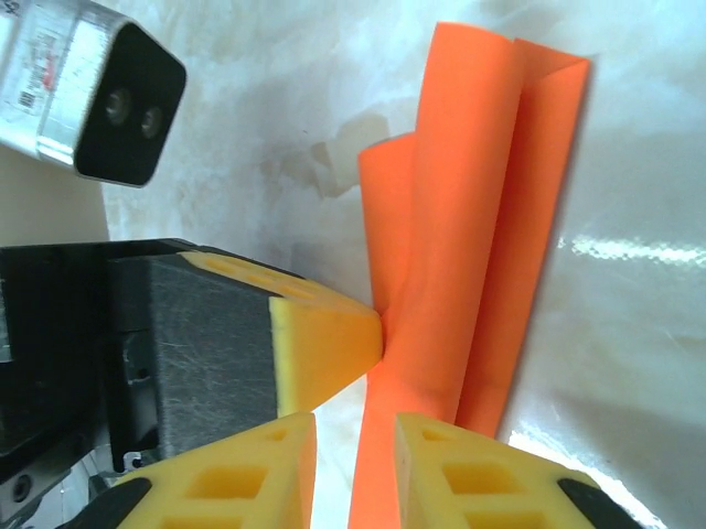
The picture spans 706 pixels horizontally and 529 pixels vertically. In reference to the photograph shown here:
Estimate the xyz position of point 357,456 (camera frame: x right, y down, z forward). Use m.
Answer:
(0.001, 0.061, 0.141)

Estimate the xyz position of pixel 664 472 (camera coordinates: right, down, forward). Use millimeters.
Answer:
(61, 40, 84)

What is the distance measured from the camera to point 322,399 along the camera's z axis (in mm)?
109

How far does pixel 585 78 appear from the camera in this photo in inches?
3.59

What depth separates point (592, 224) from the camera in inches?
3.61

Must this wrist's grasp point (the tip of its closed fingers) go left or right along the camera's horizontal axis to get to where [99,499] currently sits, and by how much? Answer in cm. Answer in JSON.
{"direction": "left", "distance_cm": 3.5}

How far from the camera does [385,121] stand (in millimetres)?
133

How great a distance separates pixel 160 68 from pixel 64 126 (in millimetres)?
29

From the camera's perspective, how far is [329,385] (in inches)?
4.32

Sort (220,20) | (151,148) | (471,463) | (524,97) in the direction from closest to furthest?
(471,463)
(524,97)
(151,148)
(220,20)

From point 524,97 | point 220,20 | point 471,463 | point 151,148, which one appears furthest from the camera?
point 220,20

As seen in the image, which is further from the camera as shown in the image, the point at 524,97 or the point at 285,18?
the point at 285,18

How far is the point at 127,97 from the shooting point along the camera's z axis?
0.351 feet

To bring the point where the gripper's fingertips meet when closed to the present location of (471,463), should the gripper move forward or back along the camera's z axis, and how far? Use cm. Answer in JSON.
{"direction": "back", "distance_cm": 2.4}

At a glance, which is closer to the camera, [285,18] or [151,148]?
[151,148]

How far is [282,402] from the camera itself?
103 mm

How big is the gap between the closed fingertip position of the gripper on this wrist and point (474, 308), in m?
0.038

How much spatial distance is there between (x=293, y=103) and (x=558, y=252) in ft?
0.381

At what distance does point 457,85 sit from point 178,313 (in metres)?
0.082

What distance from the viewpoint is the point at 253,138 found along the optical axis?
19.0 cm

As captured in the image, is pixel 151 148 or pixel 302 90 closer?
pixel 151 148

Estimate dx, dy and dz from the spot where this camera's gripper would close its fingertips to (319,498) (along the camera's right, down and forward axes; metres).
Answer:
(-0.014, 0.053, 0.072)

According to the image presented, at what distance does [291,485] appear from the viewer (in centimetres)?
6.5

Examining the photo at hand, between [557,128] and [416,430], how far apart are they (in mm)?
70

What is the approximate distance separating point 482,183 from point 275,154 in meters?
0.111

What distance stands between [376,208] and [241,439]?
0.081m

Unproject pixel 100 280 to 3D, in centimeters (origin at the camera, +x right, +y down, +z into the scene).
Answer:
(-6.7, 0.3, 11.4)
